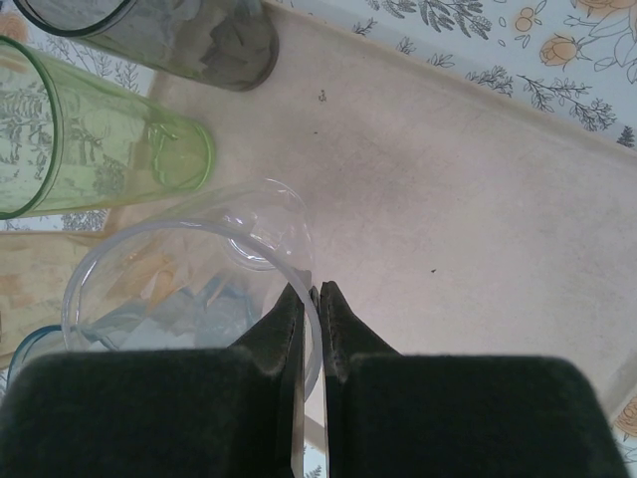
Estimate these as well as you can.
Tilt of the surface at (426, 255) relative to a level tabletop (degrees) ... 1
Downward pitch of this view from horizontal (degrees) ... 71
